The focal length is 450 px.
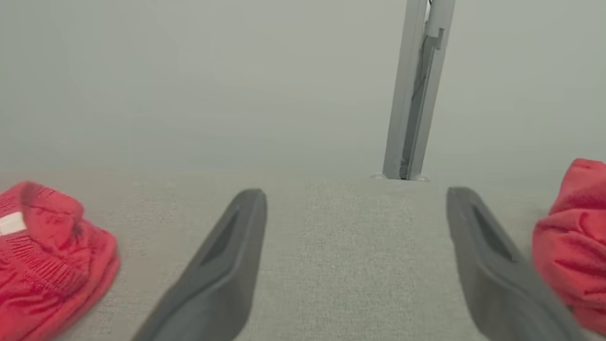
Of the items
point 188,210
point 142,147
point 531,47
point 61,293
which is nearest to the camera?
point 61,293

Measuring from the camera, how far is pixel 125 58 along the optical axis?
0.748m

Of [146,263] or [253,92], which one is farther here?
[253,92]

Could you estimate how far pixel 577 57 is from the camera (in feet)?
2.258

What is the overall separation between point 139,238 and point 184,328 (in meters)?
0.315

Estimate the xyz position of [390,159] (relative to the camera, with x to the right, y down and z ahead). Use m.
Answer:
(0.154, -0.020, 0.788)

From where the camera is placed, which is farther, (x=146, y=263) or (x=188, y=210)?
(x=188, y=210)

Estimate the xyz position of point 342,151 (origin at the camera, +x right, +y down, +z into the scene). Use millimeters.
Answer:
(69, -34, 784)

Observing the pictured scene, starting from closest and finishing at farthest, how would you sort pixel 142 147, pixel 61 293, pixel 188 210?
1. pixel 61 293
2. pixel 188 210
3. pixel 142 147

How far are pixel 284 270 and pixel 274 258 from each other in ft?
0.054

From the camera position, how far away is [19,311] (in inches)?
10.25

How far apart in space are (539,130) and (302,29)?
17.28 inches

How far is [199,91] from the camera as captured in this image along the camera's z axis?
2.493 feet

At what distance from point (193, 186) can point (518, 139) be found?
56.9 cm

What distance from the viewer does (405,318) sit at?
11.22 inches

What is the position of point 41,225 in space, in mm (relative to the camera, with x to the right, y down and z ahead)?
(-178, 37, 335)

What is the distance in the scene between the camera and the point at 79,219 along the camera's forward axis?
352mm

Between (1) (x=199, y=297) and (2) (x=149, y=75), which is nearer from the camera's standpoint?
(1) (x=199, y=297)

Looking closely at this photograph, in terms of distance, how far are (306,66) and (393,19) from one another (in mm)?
154

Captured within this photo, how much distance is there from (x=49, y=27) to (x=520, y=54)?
0.735m

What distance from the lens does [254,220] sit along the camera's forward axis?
97 mm

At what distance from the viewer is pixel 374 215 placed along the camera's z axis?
41.4 centimetres

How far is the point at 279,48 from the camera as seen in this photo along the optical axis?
72.0cm
